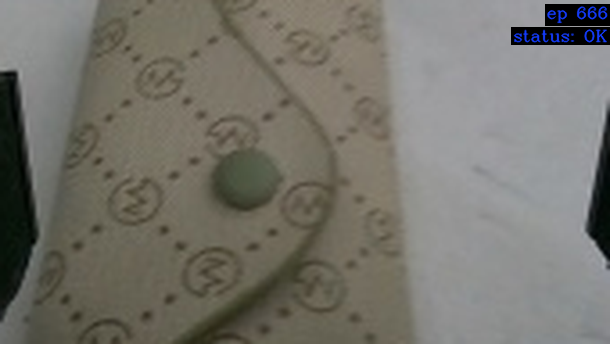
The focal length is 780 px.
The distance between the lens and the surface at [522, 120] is 6.9 in.
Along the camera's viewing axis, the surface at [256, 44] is 5.6 in out.
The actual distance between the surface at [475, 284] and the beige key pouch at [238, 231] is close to 2.2 in.
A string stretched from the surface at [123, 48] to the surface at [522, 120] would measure 3.5 in.
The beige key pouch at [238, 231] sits 4.6 in from the camera.
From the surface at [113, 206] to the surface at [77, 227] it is 0.3 in.
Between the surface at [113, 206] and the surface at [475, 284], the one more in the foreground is the surface at [113, 206].
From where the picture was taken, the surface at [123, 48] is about 5.5 in away.
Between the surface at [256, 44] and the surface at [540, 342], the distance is 3.0 in.
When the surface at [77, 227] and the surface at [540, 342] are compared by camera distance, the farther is the surface at [540, 342].
